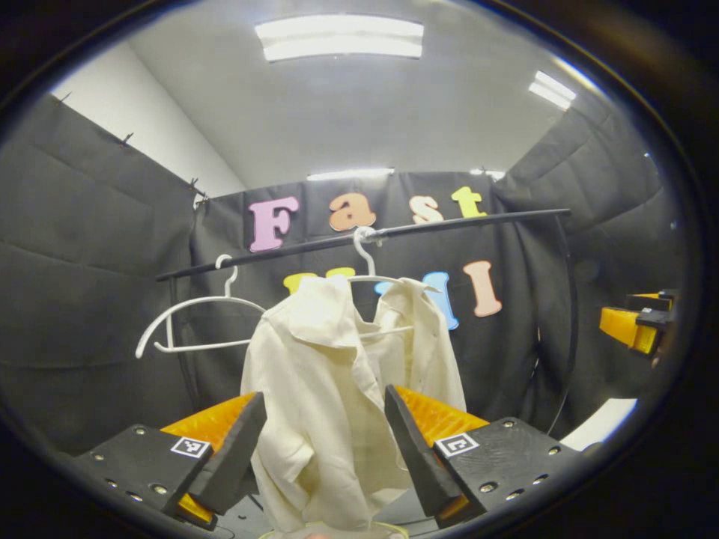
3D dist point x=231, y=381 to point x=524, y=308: 54.2 inches.
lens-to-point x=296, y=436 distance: 8.5 inches.
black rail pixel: x=383, y=233
